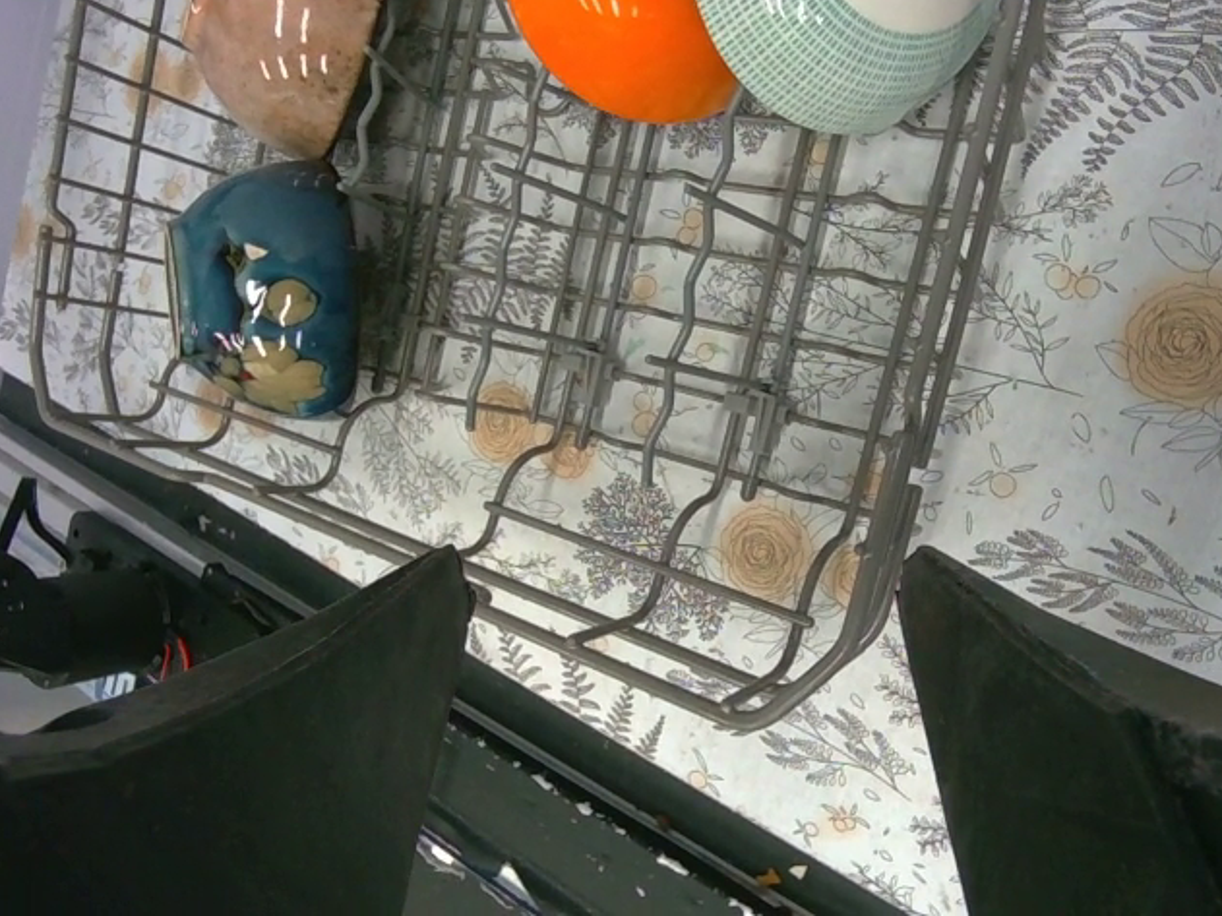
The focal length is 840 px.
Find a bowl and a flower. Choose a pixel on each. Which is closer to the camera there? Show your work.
Bowl: at (839, 53), depth ~ 25.7 cm
Flower: at (765, 549), depth ~ 34.8 cm
Depths: 25.7 < 34.8
Closer to the camera: bowl
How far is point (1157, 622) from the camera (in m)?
0.286
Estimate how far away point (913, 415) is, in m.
0.317
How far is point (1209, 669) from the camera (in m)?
0.279
